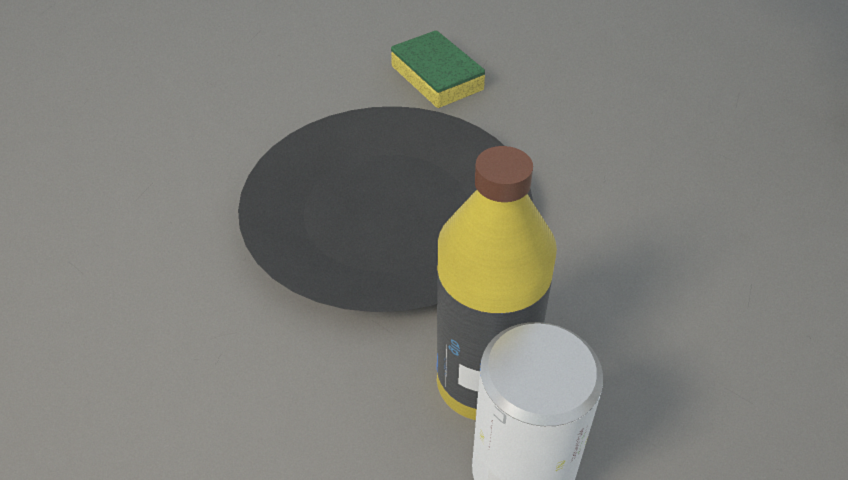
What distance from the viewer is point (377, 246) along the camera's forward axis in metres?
0.632

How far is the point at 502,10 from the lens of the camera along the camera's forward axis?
89.0 cm

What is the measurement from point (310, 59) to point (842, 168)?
0.536 m

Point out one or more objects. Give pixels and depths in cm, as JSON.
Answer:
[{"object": "plate", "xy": [361, 205], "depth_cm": 66.5}, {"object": "bottle", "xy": [489, 271], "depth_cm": 41.9}]

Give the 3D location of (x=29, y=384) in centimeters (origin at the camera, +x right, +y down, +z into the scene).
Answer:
(-28.3, 10.4, 54.8)

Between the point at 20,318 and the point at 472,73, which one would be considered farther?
the point at 472,73

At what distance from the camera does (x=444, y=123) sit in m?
0.720

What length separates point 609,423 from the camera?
524 mm

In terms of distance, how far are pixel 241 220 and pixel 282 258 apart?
0.054m

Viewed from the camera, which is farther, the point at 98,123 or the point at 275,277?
the point at 98,123

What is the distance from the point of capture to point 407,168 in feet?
2.288

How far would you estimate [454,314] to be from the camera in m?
0.454

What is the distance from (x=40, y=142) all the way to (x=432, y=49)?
1.294 ft

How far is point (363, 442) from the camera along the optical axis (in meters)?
0.515

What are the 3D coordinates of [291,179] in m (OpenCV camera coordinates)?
(-0.118, -0.054, 0.679)

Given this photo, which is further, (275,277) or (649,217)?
(649,217)

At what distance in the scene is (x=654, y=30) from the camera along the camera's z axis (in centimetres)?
85.9

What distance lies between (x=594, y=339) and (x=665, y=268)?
0.097 meters
